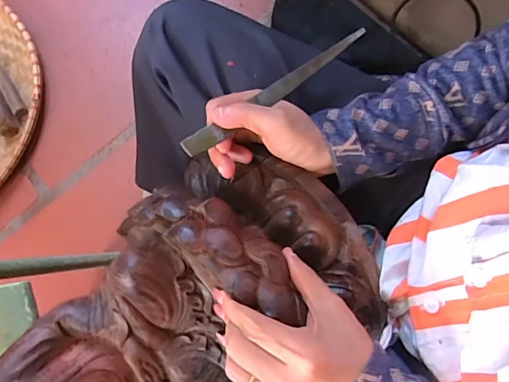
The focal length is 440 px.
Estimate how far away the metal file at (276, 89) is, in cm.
37.2
